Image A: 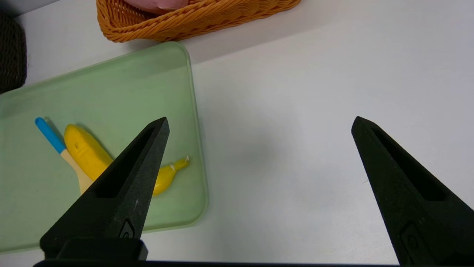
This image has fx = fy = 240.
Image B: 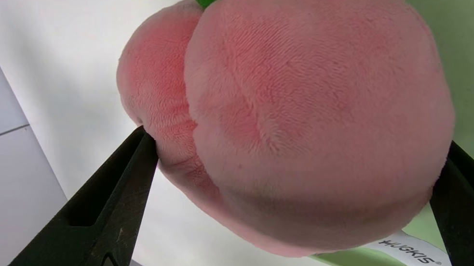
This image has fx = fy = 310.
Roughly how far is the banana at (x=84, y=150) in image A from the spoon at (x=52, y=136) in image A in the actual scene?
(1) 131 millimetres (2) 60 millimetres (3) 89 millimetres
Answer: 3
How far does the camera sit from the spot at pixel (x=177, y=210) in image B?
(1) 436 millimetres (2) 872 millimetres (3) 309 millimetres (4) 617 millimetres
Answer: 3
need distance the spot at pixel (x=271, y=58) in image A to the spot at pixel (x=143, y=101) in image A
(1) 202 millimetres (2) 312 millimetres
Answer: 1
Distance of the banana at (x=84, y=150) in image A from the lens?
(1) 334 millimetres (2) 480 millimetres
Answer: 1
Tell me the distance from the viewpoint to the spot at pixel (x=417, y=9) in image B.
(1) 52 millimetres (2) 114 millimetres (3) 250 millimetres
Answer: 2
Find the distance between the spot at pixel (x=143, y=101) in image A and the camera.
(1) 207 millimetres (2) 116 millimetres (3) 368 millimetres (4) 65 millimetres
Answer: 3
